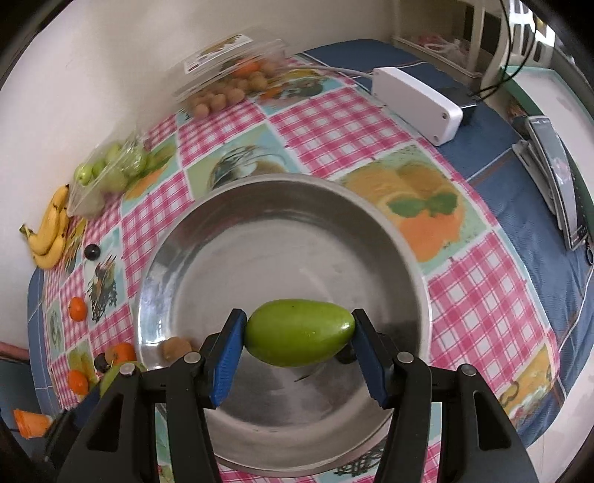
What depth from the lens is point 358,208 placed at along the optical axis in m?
0.154

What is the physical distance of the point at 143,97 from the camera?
0.895ft

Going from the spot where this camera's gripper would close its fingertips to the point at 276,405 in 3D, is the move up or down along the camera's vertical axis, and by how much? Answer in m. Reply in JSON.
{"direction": "down", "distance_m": 0.081}

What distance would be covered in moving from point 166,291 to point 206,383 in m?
0.153

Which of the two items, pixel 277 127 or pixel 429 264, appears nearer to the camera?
pixel 429 264

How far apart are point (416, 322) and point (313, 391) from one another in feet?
0.297

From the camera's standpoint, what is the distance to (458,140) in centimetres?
18.9

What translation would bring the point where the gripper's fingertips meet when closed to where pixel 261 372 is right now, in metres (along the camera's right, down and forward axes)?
(-0.028, 0.056, 0.032)

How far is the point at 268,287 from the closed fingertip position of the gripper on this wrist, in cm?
5.9

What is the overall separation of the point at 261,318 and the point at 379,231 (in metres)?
0.096

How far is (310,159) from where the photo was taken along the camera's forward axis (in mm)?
215

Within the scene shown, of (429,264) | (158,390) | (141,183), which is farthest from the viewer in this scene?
(141,183)

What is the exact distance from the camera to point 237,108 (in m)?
0.278

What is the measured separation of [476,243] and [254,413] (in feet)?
0.779

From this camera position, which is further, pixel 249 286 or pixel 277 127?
pixel 277 127

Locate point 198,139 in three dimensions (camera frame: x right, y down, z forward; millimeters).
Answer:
(-134, -160, 266)

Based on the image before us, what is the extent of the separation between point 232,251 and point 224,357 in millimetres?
129

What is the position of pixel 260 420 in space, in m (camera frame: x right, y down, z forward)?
(-0.029, 0.133, 0.148)

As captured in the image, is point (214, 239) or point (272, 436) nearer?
point (272, 436)

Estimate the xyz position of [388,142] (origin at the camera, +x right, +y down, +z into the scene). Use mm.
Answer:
(97, -119, 205)

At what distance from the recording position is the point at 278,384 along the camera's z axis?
156 millimetres

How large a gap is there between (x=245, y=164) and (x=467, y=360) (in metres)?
0.283

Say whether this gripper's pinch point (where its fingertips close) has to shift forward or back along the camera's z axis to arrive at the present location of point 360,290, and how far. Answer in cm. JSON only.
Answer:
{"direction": "forward", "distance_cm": 3.5}

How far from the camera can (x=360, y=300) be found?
163mm

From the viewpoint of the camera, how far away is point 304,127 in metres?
0.231

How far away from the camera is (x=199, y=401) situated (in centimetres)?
5.8

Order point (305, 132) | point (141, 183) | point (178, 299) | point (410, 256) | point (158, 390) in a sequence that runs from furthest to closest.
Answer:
point (141, 183) → point (305, 132) → point (178, 299) → point (410, 256) → point (158, 390)
